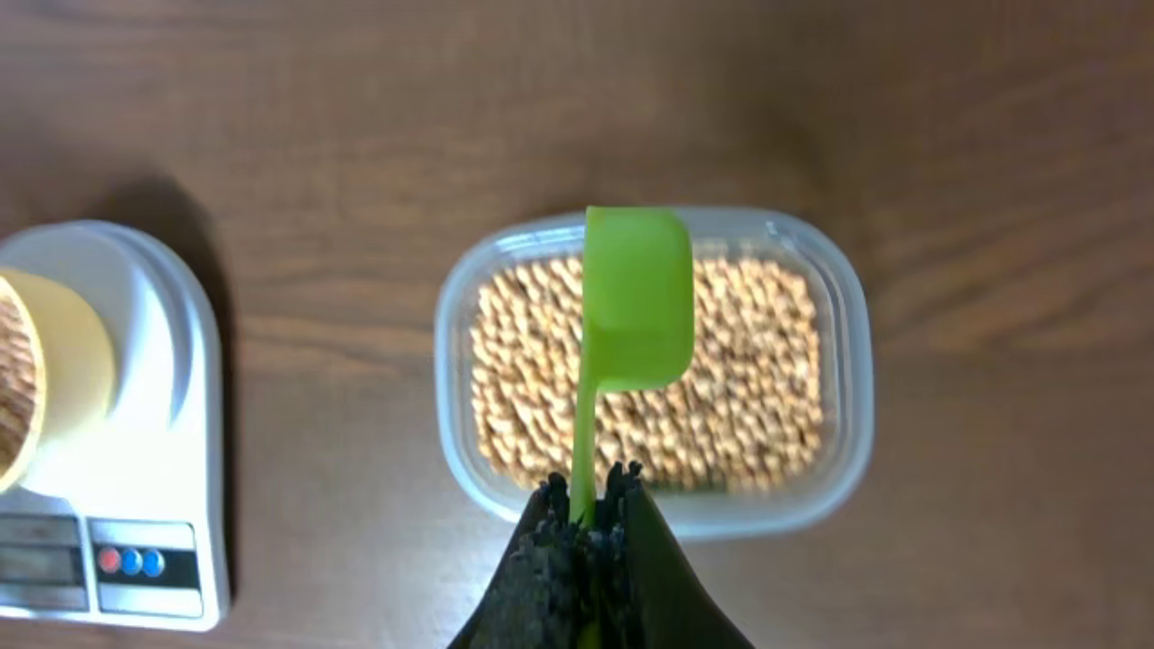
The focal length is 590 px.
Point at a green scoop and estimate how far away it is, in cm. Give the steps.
Position in the image: (635, 296)
Edges: (582, 365), (684, 371)
Apparent size = √((684 − 582)² + (371 − 365)²) = 102 px
Physical size ≈ 2.0 cm
Depth = focal length × physical size ÷ apparent size = 590 × 2.0 ÷ 102 = 11.6 cm
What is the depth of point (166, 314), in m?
0.295
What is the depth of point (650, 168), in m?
0.289
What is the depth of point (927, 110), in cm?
26.8
